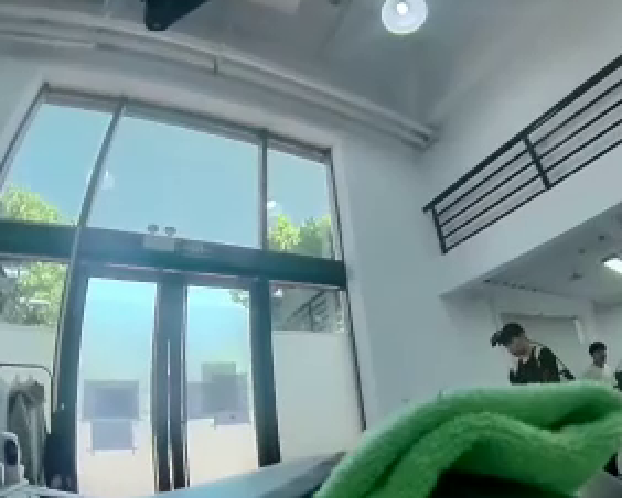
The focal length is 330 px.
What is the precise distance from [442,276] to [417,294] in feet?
1.405

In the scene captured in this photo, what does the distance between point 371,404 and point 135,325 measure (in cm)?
213.1

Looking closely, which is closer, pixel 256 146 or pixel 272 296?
pixel 272 296

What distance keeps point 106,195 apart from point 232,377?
2016mm

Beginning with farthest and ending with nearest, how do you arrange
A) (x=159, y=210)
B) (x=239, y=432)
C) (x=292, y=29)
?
(x=292, y=29), (x=159, y=210), (x=239, y=432)

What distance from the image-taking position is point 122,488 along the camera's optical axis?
75.18 inches

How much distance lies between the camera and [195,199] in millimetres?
3306

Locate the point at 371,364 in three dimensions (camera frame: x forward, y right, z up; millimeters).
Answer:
(2878, 542, -1061)

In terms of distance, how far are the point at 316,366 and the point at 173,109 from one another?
3183 mm

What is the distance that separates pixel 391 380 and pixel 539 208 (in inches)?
84.56

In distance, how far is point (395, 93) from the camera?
4.575 metres

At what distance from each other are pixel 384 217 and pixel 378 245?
1.478ft

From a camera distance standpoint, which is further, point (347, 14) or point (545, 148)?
point (347, 14)

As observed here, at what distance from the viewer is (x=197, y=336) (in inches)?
105.61

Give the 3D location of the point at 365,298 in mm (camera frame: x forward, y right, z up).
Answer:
(3202, 526, -485)

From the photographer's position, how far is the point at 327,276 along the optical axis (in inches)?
135.62

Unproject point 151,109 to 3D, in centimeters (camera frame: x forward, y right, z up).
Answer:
(355.0, -179.4, 157.1)

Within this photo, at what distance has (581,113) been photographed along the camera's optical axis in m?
2.438

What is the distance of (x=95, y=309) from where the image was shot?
8.039 ft

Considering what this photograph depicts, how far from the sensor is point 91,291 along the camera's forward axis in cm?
249.8

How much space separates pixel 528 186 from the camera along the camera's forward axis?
293.1cm

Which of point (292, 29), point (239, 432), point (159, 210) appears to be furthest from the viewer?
point (292, 29)
